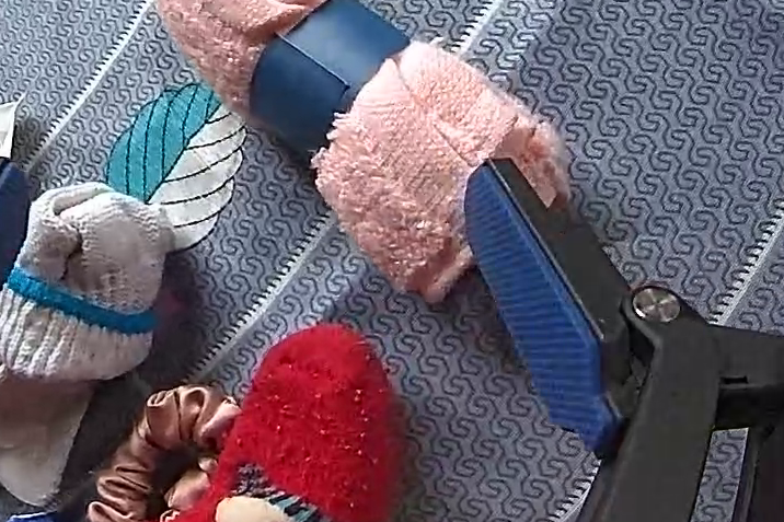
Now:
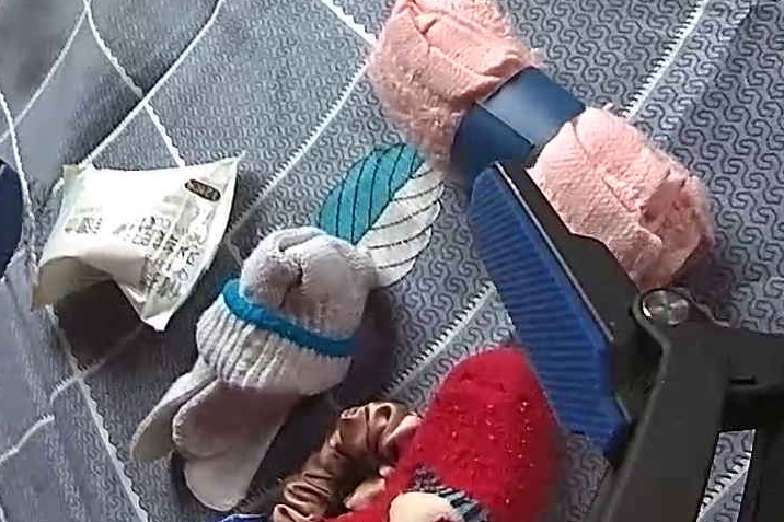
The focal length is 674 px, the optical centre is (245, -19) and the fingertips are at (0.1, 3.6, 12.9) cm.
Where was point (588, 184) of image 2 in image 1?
[418, 133]
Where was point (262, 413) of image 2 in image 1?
[58, 399]
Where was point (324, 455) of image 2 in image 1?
[135, 447]
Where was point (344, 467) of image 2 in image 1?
[158, 459]
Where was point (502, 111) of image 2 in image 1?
[308, 45]
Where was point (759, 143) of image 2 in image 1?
[616, 85]
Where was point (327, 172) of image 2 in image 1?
[114, 116]
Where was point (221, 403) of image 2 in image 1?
[11, 391]
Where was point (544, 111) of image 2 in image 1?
[360, 45]
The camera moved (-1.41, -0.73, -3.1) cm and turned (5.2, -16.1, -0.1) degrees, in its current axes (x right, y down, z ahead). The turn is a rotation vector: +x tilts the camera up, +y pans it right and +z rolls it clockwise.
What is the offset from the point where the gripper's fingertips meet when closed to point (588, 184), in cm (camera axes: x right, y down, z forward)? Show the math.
Match in image 1: (418, 133)
Lens distortion: too large to triangulate
Depth ≈ 15.1 cm
Right of the camera ≈ 8.8 cm
Down from the camera ≈ 5.2 cm
Offset = (right, down, depth) - fingertips = (8.8, 5.2, 15.1) - (0.1, 3.6, 12.9) = (8.7, 1.6, 2.2) cm
Is that point where the fingertips would close? no
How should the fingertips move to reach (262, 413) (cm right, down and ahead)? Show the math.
Match in image 1: (58, 399)
Lens distortion: too large to triangulate
Depth ≈ 20.0 cm
Right of the camera ≈ 0.6 cm
Down from the camera ≈ 15.1 cm
Offset = (right, down, depth) - fingertips = (0.6, 15.1, 20.0) - (0.1, 3.6, 12.9) = (0.5, 11.5, 7.1) cm
Is that point where the fingertips would close? no
